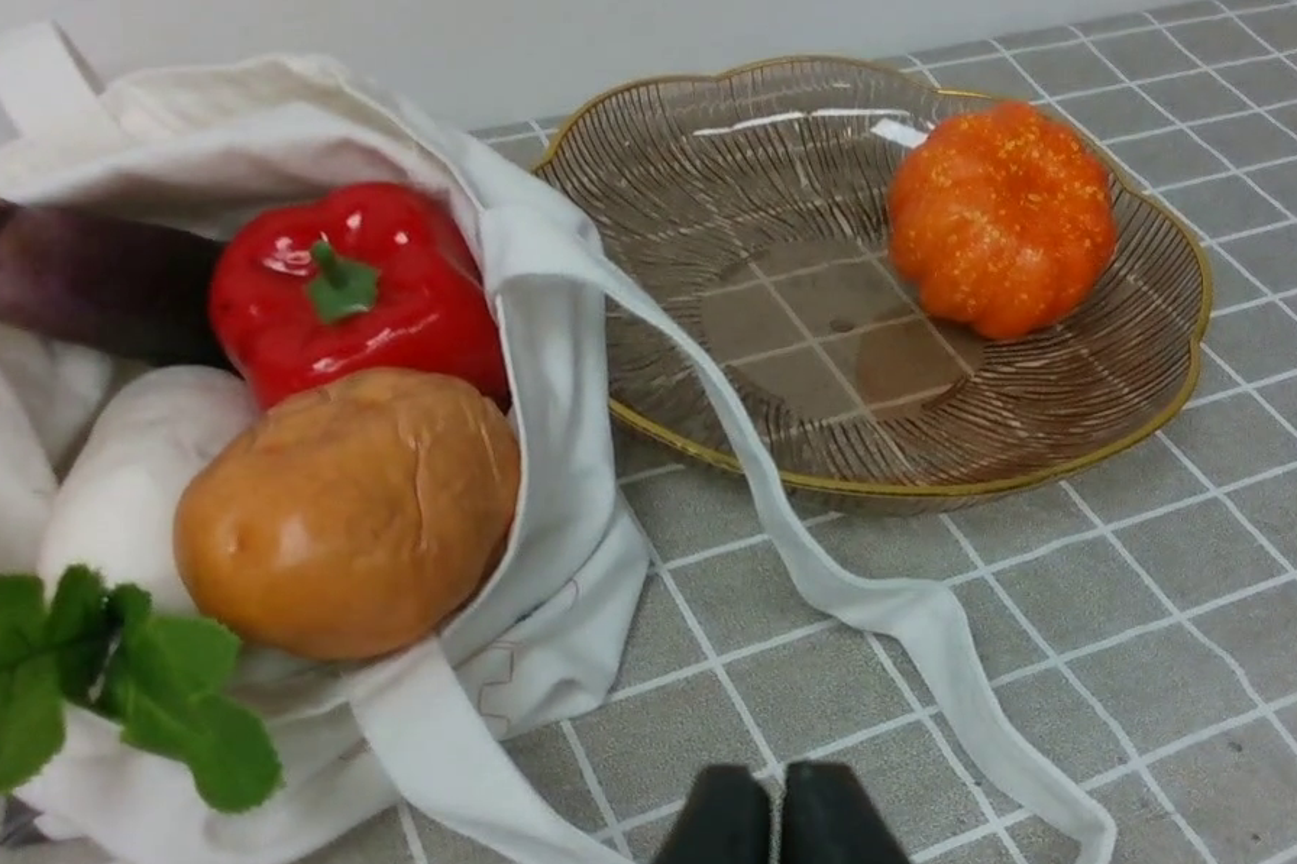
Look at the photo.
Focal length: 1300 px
1. Along the horizontal axis of the image, is the plate at pixel (723,168) left or right of the pumpkin at pixel (999,200)?
left
2. Is the pumpkin at pixel (999,200) narrow enough for gripper fingers that max out at 4.4 cm? Return a boolean.
false
